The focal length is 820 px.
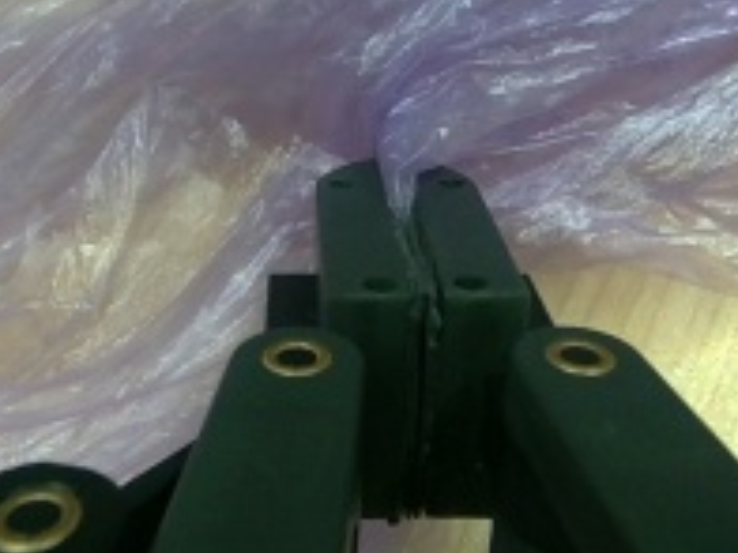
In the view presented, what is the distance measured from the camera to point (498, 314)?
82mm

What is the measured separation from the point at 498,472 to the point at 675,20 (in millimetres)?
85

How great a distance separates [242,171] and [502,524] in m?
0.067

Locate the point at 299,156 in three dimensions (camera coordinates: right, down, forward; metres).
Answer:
(-0.011, -0.019, 0.128)

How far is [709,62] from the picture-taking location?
12.7 cm

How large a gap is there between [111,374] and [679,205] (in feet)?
0.262

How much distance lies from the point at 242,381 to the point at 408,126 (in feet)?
0.211

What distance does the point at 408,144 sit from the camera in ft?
0.400

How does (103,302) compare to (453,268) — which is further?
(103,302)

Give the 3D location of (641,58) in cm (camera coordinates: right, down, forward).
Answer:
(4.3, -3.4, 12.8)

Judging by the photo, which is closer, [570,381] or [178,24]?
[570,381]

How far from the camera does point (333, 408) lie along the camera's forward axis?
0.068 m

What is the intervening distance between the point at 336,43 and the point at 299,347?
0.073 meters

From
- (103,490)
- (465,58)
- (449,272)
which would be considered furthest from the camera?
(465,58)

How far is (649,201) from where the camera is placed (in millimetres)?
113

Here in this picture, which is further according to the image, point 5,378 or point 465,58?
point 465,58

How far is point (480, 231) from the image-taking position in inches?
3.68

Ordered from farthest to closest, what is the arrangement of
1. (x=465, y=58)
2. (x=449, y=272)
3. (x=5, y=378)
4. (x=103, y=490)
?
(x=465, y=58)
(x=5, y=378)
(x=449, y=272)
(x=103, y=490)

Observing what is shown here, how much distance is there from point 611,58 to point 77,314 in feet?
0.295

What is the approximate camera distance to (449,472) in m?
0.087

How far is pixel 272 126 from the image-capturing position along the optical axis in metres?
0.129

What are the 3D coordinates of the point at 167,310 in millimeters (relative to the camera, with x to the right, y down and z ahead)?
(-29, 5, 115)

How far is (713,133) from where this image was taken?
0.119m
